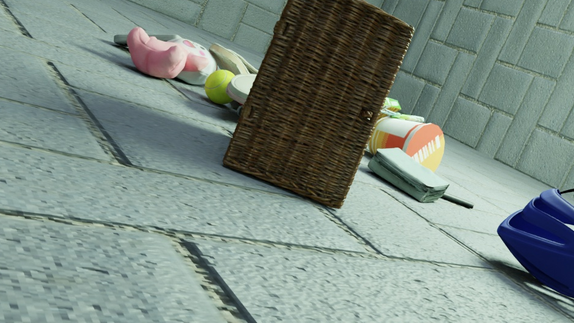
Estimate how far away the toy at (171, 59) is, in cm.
110.8
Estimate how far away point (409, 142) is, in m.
1.147
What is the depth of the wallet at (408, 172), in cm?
102.9
